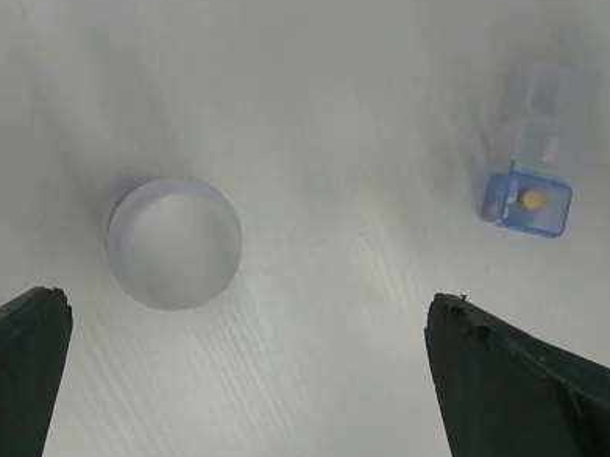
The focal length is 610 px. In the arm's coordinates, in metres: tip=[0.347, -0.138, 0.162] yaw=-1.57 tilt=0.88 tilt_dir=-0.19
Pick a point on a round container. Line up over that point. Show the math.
Round container: at (173, 234)
Where the gripper would land: (210, 281)
Offset right in the picture ≈ -0.013 m
Offset up in the picture ≈ 0.016 m
Picture right, in the arm's axes = (cos(yaw), sin(yaw)) = (cos(-1.57), sin(-1.57)) = (0.001, -1.000)
Picture up, in the arm's axes = (-sin(yaw), cos(yaw)) = (1.000, 0.001)
Move = offset right · picture right + offset up · picture up = -0.013 · (0.001, -1.000) + 0.016 · (1.000, 0.001) = (0.016, 0.013) m
Target = tip + move = (0.347, -0.138) + (0.016, 0.013) = (0.363, -0.125) m
Length of the move = √(0.016² + 0.013²) = 0.021 m
Lined up before the move (within 0.02 m)? 0.021 ≥ 0.02, so no
